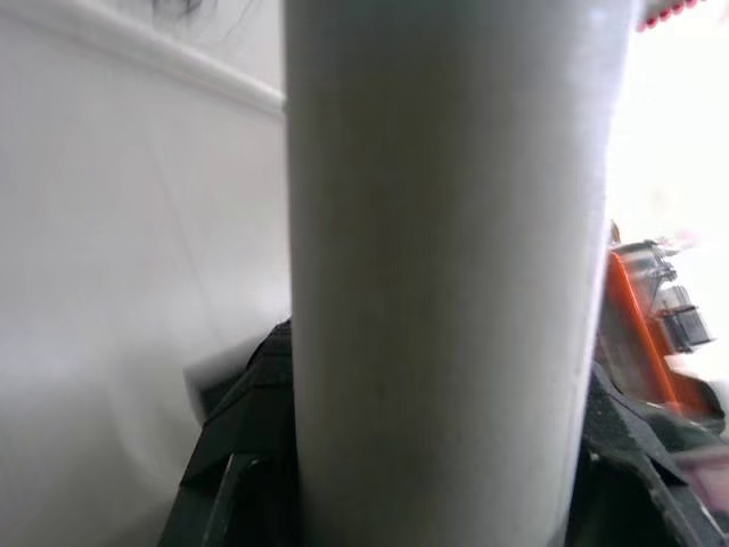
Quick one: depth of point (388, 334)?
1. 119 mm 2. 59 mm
2.
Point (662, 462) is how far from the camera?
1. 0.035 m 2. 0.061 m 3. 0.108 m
2.
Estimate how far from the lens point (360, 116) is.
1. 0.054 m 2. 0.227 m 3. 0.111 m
1.
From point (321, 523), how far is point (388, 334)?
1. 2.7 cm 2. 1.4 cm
1.
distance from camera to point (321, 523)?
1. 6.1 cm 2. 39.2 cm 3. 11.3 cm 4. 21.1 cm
1.
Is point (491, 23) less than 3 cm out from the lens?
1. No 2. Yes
1.
